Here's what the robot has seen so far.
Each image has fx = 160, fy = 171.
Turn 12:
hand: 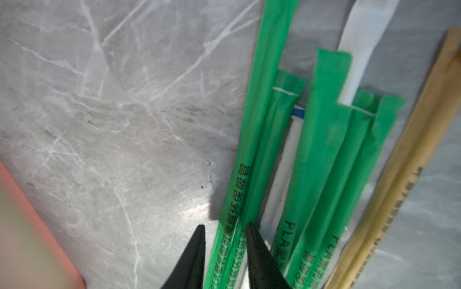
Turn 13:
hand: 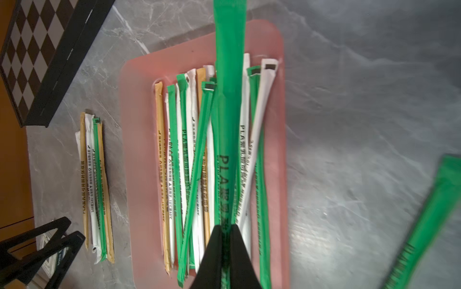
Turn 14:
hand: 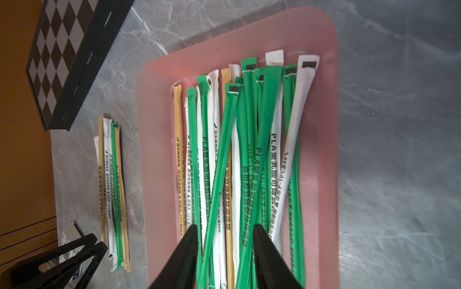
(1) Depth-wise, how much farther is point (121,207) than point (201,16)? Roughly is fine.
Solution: Estimated 9 cm.
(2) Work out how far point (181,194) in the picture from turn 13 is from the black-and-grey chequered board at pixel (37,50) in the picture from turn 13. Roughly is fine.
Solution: Just about 35 cm.
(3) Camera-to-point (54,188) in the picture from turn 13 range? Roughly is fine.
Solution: Estimated at 36 cm.
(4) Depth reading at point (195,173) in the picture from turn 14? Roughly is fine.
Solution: It's roughly 19 cm from the lens.
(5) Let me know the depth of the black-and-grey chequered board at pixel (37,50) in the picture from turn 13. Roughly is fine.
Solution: Roughly 28 cm.
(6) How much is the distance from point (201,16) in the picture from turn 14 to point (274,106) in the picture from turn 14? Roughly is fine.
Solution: Looks like 13 cm.
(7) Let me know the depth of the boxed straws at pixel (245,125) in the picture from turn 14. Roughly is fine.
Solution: Roughly 16 cm.
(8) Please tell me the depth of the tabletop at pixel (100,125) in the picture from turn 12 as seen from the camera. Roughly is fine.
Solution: Roughly 10 cm from the viewpoint.
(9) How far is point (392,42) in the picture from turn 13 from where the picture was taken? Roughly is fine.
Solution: Approximately 13 cm.
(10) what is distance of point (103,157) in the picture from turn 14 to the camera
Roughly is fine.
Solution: I'd estimate 29 cm.
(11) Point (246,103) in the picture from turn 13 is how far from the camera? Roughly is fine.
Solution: I'd estimate 17 cm.
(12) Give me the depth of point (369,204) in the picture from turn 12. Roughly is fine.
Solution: That's 8 cm.
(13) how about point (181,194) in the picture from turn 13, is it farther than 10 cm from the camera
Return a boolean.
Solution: true
